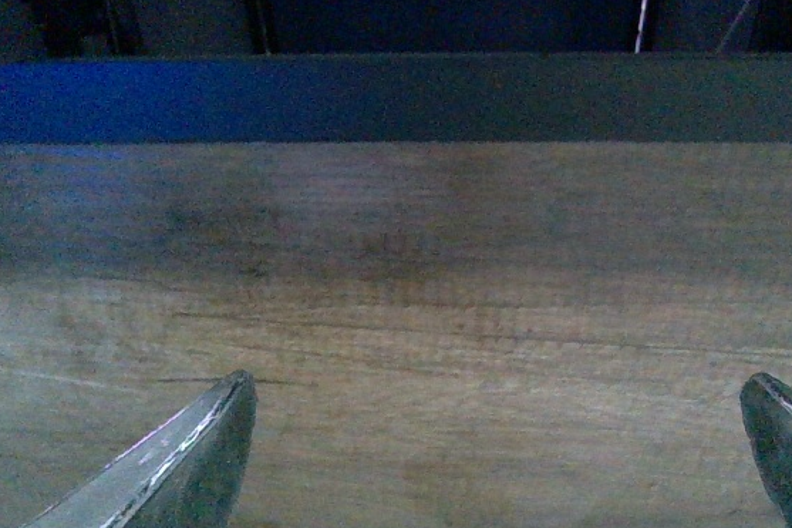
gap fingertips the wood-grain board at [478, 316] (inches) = 5
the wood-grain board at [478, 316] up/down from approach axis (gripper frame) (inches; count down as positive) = 2
